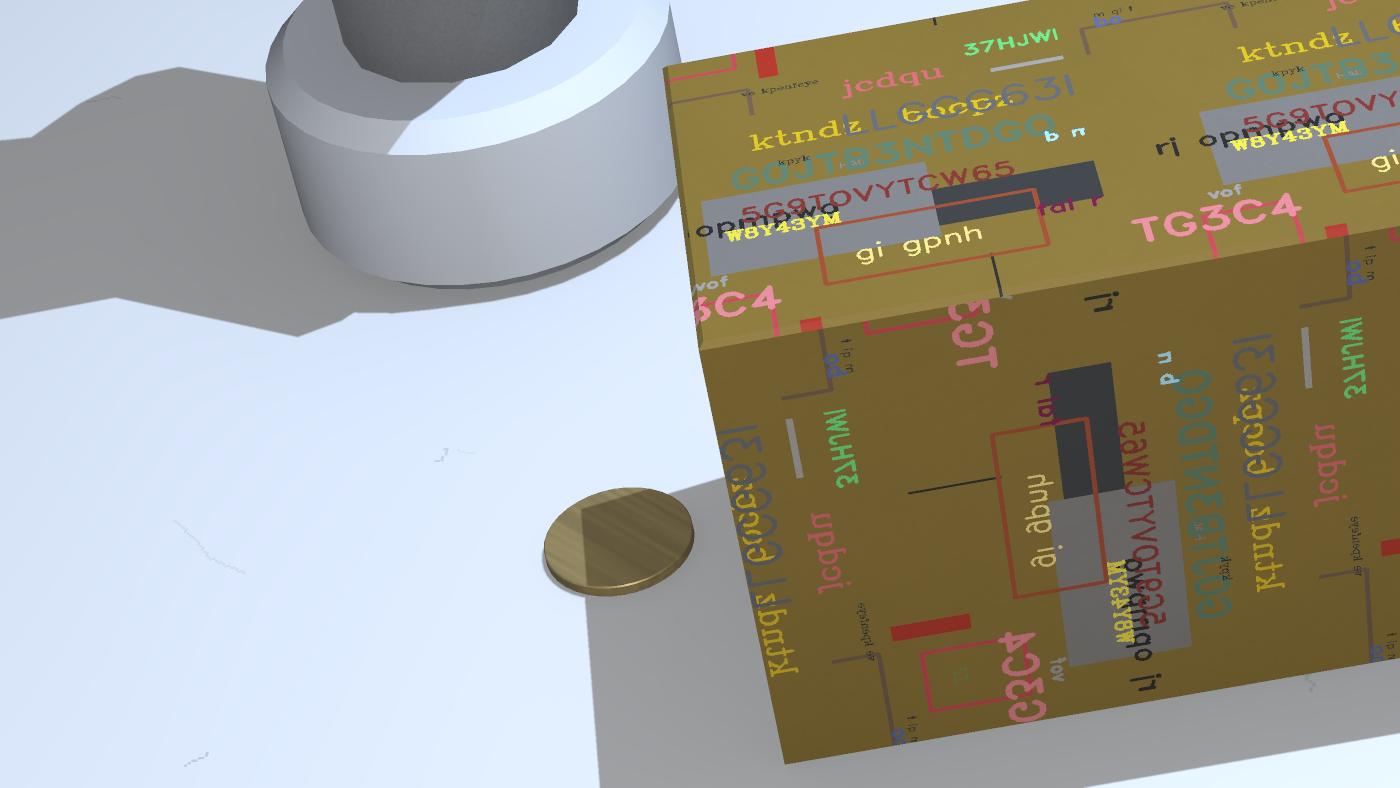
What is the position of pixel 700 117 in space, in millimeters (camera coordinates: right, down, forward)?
(0, -38, 490)

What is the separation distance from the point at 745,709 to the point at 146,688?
93 mm

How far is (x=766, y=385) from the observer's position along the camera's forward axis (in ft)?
1.494

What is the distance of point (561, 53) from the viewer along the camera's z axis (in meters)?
0.586

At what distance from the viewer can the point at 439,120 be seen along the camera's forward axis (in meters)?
0.577

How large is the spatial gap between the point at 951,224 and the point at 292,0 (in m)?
0.252

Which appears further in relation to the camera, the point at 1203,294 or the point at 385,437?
the point at 385,437

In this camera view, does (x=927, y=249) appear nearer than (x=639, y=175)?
Yes

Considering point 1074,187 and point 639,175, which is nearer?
point 1074,187

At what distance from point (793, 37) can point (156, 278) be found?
0.123 m

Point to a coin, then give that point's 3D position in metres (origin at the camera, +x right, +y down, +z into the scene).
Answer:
(619, 541), at (-0.012, 0.022, 0.539)

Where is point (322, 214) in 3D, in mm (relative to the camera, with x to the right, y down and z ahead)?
(-64, -31, 601)

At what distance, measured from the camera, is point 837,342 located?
45.2 cm

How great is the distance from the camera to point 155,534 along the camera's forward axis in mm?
561

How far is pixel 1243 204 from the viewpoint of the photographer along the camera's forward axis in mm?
455

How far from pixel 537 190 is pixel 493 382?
0.033 m

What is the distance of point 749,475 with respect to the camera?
0.464m

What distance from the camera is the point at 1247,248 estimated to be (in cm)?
44.8
